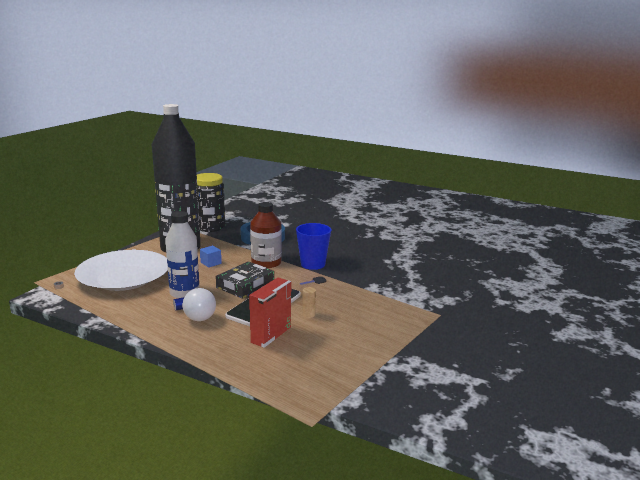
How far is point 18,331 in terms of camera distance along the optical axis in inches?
99.22

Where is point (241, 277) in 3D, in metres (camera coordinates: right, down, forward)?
(-0.149, 0.071, 1.147)

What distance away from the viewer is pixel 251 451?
1.896m

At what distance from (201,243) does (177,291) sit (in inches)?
10.34

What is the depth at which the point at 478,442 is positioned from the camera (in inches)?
30.64

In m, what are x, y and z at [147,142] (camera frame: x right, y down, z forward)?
(-1.614, -0.912, 5.652)

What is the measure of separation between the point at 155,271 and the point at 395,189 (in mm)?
822

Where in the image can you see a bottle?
(181, 256)

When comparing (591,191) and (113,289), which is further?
(591,191)

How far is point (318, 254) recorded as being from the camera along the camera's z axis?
123.5 centimetres

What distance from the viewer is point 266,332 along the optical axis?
96.6 centimetres

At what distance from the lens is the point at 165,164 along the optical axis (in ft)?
4.035

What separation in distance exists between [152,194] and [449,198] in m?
2.962

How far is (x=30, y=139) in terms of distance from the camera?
5657mm

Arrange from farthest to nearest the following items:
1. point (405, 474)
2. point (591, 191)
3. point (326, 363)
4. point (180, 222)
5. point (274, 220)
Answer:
point (591, 191) → point (405, 474) → point (274, 220) → point (180, 222) → point (326, 363)

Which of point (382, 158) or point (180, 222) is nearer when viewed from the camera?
point (180, 222)

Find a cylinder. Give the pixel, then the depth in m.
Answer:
(309, 302), 1.052 m

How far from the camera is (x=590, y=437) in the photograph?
792mm

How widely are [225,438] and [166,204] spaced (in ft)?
3.245
